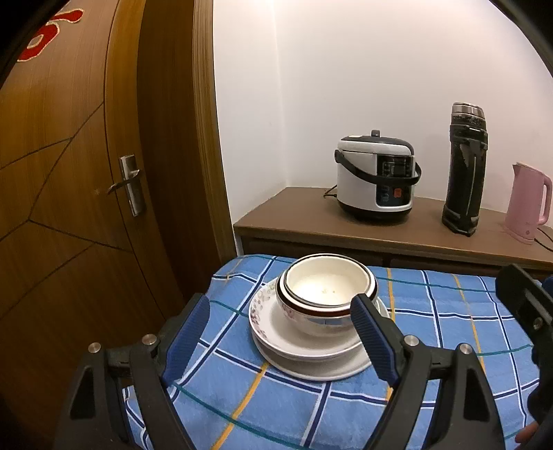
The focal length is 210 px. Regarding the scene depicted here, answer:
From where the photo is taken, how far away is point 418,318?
26.2 cm

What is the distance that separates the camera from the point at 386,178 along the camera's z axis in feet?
1.330

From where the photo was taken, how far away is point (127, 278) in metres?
0.437

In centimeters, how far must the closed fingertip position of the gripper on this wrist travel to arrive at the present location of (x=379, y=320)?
6.6

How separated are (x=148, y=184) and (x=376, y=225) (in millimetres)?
588

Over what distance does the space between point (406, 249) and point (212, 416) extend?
0.442 m

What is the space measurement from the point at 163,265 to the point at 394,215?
0.638 meters

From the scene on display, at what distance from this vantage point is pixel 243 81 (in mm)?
454

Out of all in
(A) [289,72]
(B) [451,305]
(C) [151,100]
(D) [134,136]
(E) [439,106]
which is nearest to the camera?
(B) [451,305]

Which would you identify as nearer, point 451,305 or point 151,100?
point 451,305

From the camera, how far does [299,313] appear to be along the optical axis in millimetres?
209

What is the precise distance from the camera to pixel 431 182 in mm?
625

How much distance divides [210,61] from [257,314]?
1.629 ft

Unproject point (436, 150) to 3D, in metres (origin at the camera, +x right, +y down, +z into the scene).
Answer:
(0.575, -0.320, 0.566)

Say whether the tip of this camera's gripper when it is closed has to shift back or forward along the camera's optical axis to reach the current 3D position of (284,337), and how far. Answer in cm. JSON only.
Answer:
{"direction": "forward", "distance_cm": 11.8}

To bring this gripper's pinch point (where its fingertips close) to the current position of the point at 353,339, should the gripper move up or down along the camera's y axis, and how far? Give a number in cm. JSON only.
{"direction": "down", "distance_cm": 8.4}

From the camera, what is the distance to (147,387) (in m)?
0.046

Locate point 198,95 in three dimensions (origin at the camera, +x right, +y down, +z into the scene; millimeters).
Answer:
(-158, -282, 330)

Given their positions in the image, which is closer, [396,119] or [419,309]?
[419,309]

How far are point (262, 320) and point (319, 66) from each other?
828mm

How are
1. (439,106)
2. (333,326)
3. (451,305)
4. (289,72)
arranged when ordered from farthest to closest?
1. (289,72)
2. (439,106)
3. (451,305)
4. (333,326)

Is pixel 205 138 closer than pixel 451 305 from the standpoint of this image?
No

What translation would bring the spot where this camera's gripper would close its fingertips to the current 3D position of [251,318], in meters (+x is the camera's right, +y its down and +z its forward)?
(-0.034, 0.066, 0.123)

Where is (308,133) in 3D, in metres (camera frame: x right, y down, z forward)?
(0.114, -0.396, 0.727)

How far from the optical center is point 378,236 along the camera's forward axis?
0.416 m

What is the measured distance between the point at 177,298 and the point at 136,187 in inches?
14.47

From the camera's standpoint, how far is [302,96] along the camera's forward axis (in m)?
0.665
